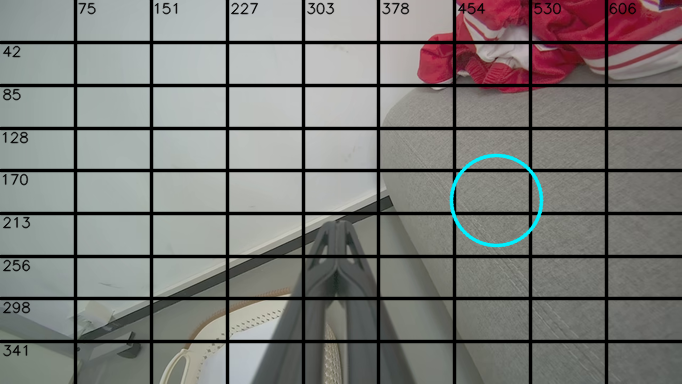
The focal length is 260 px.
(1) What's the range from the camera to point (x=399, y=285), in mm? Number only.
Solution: 580
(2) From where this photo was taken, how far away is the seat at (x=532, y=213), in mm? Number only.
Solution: 185
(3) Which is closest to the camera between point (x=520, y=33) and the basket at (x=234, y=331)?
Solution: point (x=520, y=33)
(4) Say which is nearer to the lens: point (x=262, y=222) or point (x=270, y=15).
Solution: point (x=270, y=15)
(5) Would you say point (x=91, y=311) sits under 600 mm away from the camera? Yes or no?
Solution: No.
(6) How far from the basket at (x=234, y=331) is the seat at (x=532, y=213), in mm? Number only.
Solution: 584
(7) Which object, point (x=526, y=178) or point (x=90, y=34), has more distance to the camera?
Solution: point (x=90, y=34)
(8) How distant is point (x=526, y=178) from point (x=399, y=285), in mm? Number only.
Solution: 423
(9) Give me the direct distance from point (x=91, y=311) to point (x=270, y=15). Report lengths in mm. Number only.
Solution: 1007
